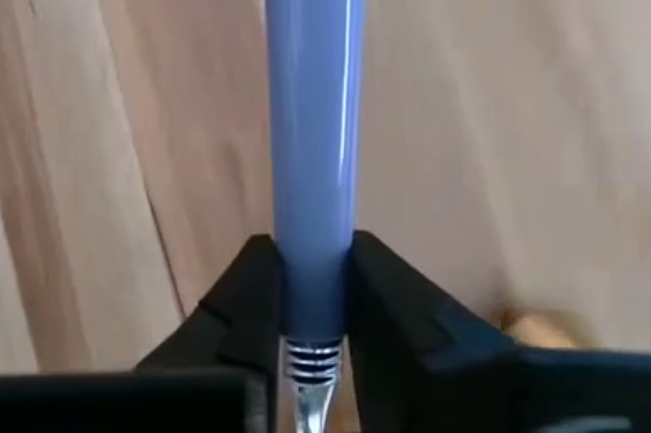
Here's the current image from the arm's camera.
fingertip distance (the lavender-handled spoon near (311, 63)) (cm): 4.2
